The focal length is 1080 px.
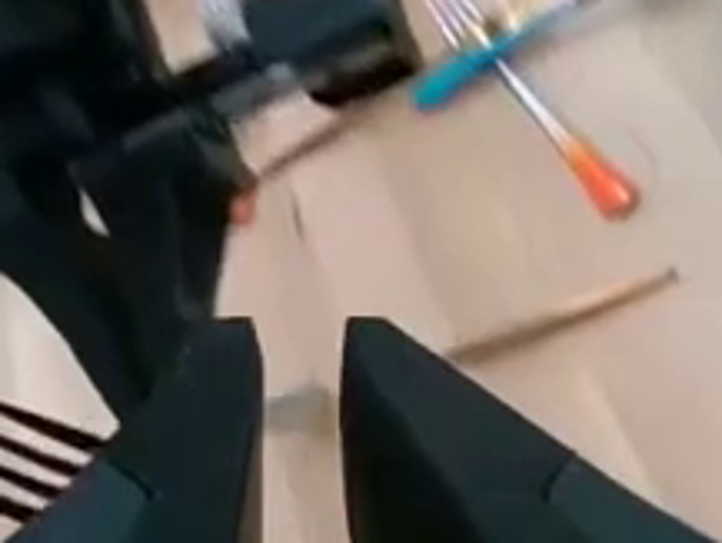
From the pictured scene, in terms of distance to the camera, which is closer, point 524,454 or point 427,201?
point 524,454

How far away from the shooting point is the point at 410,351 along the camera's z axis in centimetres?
9.9

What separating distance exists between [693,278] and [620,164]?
2.67 inches

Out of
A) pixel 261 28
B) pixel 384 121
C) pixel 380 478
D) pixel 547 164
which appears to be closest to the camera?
pixel 380 478

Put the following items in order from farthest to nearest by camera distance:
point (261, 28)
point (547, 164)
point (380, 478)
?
point (547, 164)
point (261, 28)
point (380, 478)

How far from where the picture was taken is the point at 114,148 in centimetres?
26.9

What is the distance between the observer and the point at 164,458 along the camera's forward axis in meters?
0.075

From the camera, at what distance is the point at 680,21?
54.9cm

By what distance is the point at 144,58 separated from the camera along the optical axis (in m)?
0.278

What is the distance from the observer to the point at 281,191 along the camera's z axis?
0.598 m

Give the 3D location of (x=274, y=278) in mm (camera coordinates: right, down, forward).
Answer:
(-47, 3, 572)

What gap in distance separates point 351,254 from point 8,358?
221mm

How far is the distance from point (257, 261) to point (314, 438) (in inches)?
4.33

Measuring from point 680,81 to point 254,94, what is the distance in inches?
12.41

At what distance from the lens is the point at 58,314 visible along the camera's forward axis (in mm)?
276

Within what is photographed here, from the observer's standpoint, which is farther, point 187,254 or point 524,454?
point 187,254

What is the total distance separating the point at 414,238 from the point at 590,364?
0.364 ft

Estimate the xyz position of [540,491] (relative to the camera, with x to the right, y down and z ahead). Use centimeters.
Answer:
(1.1, 1.4, 7.4)

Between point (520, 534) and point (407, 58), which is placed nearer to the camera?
point (520, 534)

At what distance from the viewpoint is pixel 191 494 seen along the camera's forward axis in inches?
2.75

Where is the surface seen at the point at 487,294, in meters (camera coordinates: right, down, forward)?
(0.056, 0.010, 0.518)

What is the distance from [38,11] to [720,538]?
322 millimetres

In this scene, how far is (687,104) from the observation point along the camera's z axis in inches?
20.68
